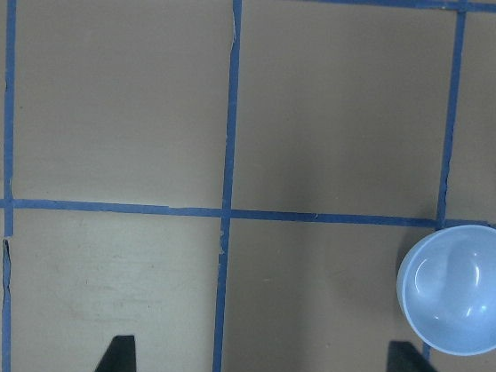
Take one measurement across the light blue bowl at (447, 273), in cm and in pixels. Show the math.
Actual size ≈ 12.8 cm
Edge pixels: (446, 229), (446, 352)
Size in the image = 352 - 229 = 123 px
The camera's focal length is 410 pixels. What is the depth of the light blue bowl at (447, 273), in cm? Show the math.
Depth = focal length × actual size / size in the image = 410 × 12.8 / 123 = 42.7 cm
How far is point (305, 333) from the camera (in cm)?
47.8
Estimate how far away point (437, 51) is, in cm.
44.8
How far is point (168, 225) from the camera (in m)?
0.465
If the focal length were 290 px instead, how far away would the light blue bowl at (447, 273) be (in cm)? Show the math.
Depth = focal length × actual size / size in the image = 290 × 12.8 / 123 = 30.2 cm
